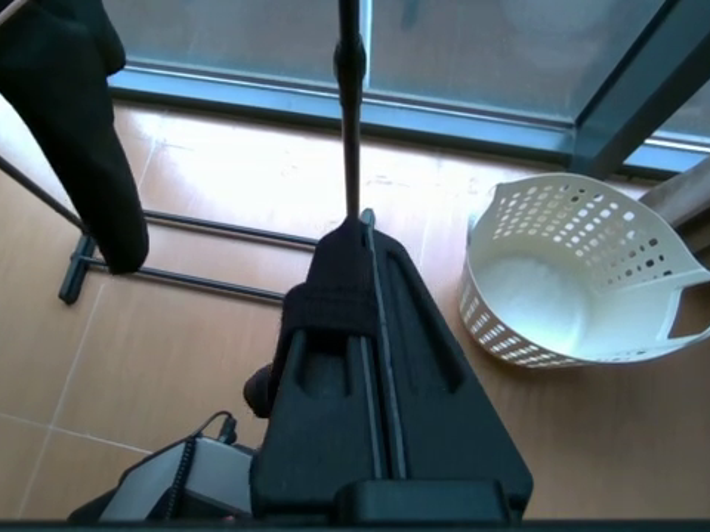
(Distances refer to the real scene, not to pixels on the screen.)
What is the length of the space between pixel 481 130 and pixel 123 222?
39.70 inches

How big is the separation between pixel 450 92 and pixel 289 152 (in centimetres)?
46.2

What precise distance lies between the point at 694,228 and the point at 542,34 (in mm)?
546

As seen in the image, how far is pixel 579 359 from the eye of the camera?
0.88 metres

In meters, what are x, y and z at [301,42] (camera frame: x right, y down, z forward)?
(-0.135, -0.560, 1.187)

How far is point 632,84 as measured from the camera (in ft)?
3.37

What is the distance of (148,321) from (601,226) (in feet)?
3.63

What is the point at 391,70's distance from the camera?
1.23 meters

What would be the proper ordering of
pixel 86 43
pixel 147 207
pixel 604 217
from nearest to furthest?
pixel 86 43, pixel 604 217, pixel 147 207

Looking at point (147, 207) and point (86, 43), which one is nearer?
point (86, 43)

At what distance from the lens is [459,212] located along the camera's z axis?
130.3 cm

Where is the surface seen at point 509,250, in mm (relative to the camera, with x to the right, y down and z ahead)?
(388, -39, 1236)

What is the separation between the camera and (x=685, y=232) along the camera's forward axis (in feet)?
3.71

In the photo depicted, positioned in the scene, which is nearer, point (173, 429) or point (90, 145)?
point (90, 145)

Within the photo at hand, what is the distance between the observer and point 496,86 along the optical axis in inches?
48.03

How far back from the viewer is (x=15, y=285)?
4.049 feet

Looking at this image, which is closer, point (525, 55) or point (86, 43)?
point (86, 43)

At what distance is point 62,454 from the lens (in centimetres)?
110.1

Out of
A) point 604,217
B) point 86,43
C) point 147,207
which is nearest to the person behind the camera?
point 86,43

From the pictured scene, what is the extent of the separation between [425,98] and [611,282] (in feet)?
2.15

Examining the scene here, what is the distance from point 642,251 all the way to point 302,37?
91.0 centimetres

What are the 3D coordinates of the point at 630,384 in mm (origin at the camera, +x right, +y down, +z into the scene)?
(662, 287, 1192)

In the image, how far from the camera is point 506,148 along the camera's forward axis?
131.3 cm
